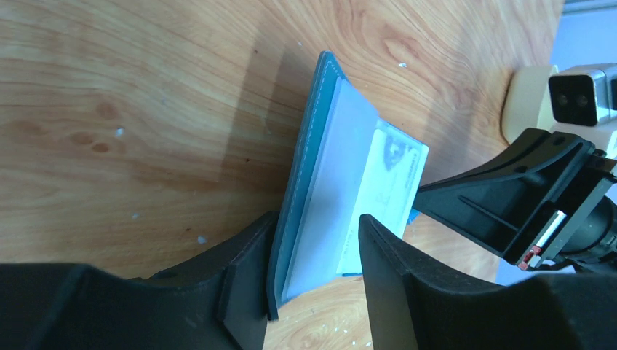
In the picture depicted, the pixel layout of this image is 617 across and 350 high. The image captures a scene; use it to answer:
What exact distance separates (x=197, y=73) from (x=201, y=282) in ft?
0.26

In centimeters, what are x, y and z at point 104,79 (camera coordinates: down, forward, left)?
(-2.9, 9.3, 6.3)

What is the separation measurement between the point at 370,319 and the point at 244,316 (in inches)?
1.58

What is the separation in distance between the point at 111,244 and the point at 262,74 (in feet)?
0.28

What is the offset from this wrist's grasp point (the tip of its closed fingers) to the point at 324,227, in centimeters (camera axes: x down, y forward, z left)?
(0.6, 0.6, -0.6)

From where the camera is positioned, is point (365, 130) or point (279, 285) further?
point (365, 130)

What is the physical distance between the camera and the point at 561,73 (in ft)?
0.83

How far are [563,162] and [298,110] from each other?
19.7 centimetres

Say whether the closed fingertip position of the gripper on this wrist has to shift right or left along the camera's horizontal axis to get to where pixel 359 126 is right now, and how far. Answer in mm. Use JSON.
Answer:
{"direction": "right", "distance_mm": 24}

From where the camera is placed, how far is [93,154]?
9.5cm

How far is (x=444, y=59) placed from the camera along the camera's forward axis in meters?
0.26

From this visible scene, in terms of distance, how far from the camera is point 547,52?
1.851ft

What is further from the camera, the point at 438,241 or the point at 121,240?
the point at 438,241

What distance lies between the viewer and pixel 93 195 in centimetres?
9.7

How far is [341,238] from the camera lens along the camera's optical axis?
0.580 ft

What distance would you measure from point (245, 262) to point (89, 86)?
0.07 meters

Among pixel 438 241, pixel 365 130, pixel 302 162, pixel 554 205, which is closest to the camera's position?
pixel 302 162

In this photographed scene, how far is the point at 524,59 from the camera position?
45.5cm

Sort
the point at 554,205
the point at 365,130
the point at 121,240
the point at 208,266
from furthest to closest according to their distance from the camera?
the point at 554,205 > the point at 365,130 > the point at 121,240 > the point at 208,266

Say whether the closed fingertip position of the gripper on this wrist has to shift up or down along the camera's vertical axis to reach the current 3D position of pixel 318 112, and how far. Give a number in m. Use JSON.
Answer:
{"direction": "up", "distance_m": 0.045}

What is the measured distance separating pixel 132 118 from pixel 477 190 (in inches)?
8.85

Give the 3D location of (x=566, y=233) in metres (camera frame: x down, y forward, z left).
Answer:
(0.039, 0.217, -0.177)

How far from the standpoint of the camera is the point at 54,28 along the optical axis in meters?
0.08

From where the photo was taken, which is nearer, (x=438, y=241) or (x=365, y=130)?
(x=365, y=130)

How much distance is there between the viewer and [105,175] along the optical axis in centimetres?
9.8

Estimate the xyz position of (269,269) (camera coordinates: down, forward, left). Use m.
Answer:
(0.037, 0.128, 0.018)

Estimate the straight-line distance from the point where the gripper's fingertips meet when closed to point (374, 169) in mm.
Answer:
60
